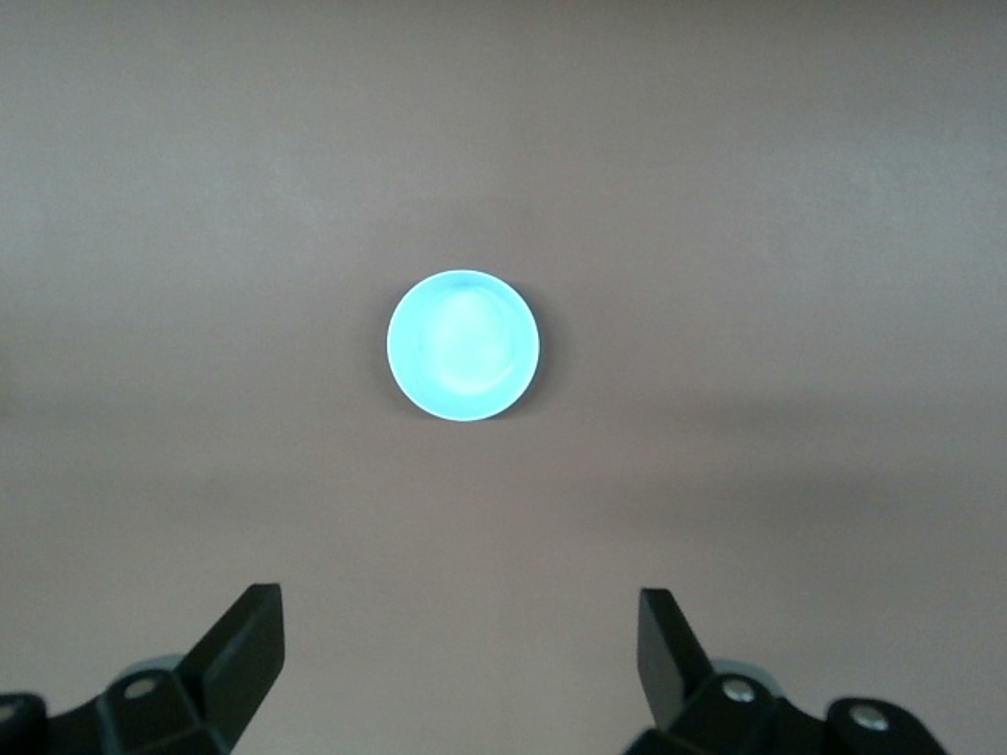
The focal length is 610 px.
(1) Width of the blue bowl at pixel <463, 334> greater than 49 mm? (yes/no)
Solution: yes
